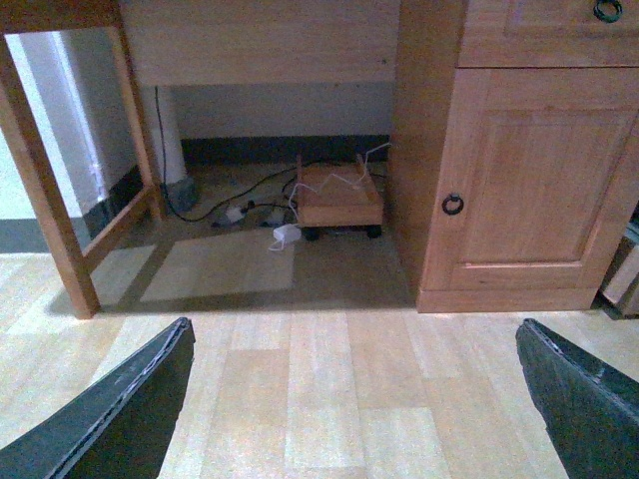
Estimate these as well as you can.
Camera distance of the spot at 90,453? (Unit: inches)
2.5 in
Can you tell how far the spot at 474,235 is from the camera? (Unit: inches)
32.4 in
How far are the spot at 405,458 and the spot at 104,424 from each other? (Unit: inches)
26.5 in
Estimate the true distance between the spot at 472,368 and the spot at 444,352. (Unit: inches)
2.5 in
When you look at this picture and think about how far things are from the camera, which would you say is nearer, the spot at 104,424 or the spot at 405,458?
The spot at 104,424
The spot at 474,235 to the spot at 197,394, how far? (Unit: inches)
24.9 in
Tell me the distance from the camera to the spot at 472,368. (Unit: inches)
31.2 in
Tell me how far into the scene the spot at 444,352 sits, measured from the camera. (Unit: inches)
32.7 in
